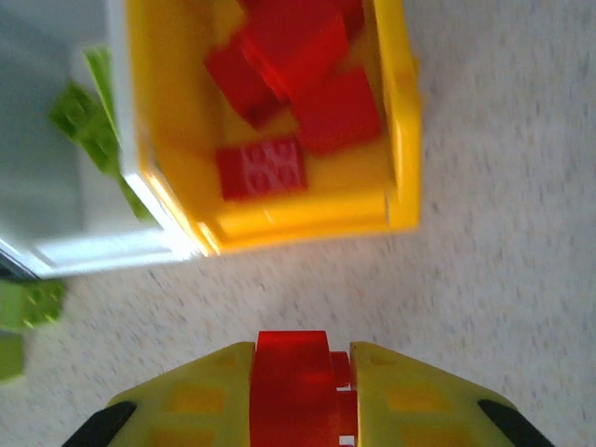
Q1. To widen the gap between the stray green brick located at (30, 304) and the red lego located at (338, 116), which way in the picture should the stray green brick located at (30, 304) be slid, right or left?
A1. Left

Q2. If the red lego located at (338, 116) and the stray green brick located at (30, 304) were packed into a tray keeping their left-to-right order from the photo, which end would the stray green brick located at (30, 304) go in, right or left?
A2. Left

